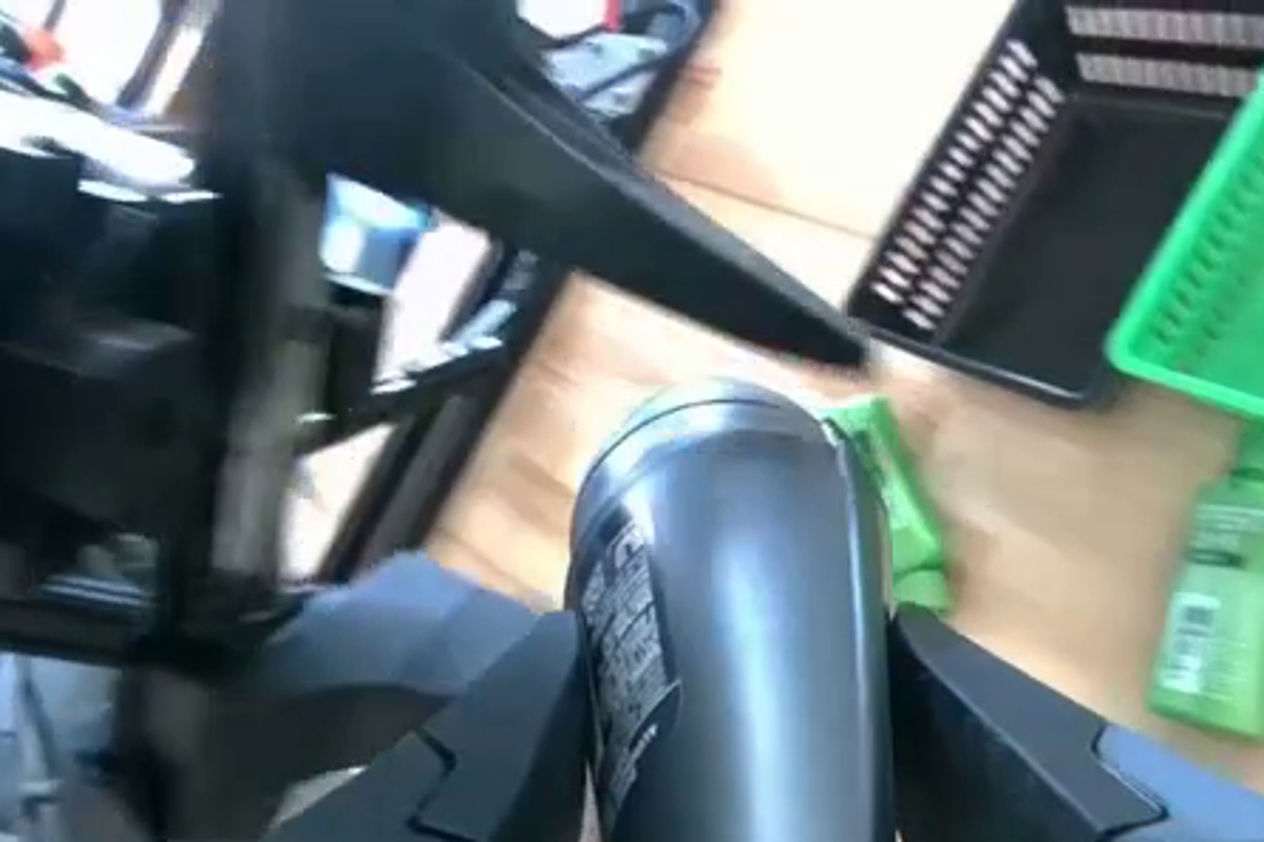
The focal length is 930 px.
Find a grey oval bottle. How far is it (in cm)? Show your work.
Position in the image: (724, 653)
Opposite edges: (594, 710), (886, 700)
Size in the image = sqrt((886 - 594)^2 + (710 - 700)^2) = 292 px
Actual size: about 2.8 cm
Distance = focal length * actual size / size in the image = 930 * 2.8 / 292 = 8.9 cm
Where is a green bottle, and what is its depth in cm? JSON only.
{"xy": [1234, 593], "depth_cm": 28.5}
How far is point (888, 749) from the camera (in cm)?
8.7
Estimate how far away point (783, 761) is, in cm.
8.1
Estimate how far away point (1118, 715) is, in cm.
31.9
